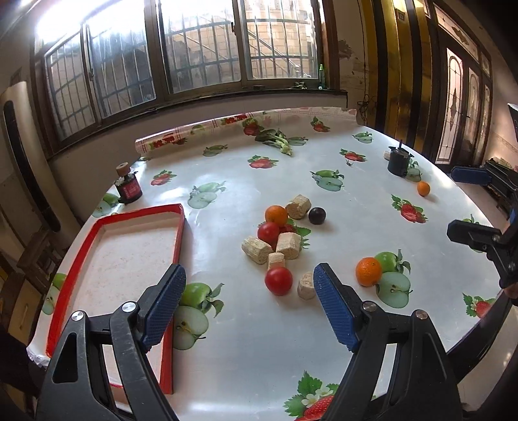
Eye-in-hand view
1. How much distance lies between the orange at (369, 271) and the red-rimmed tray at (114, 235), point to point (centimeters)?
42.9 centimeters
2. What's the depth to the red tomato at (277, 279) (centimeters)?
21.0 centimeters
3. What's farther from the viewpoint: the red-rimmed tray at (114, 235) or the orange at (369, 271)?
The red-rimmed tray
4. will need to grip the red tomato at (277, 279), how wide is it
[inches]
1.2 inches
